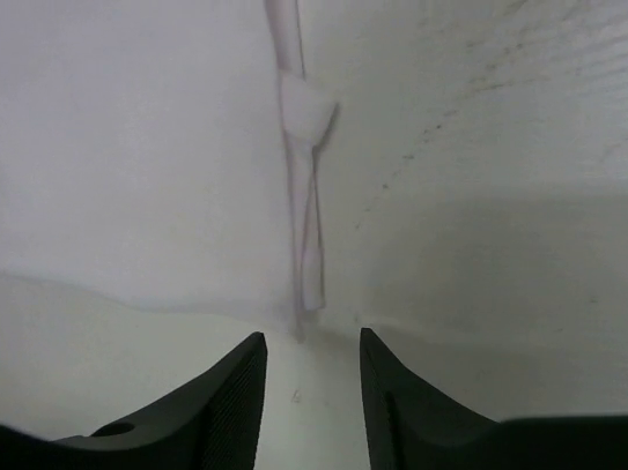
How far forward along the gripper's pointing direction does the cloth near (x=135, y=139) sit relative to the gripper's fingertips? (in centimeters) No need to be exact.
10 cm
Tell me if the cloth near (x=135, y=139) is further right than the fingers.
no
